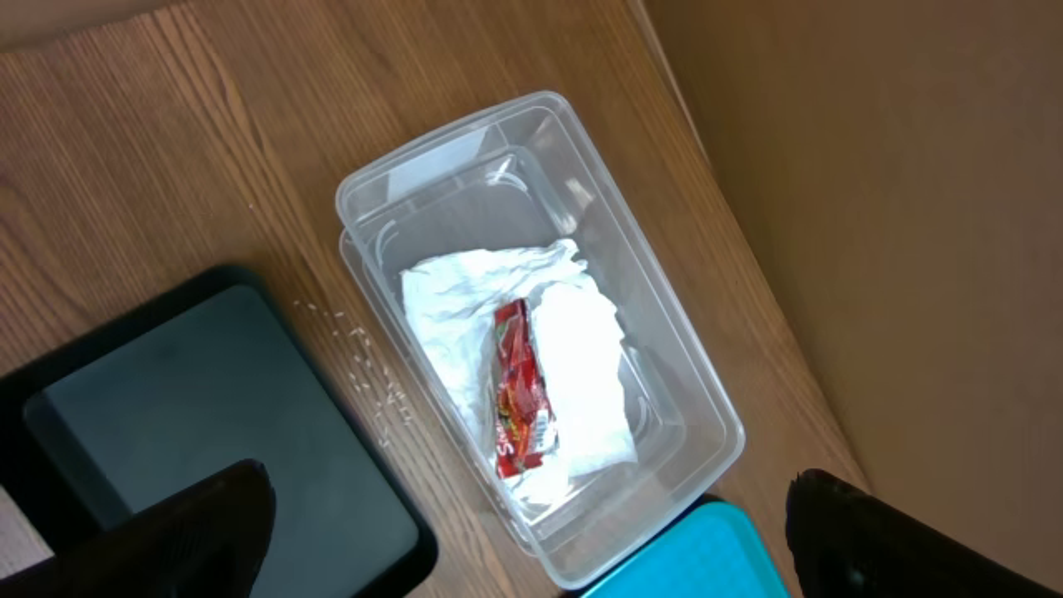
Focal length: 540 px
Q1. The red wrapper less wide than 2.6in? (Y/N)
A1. Y.

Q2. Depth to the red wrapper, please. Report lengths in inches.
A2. 16.1in.

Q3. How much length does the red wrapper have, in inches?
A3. 5.1in.

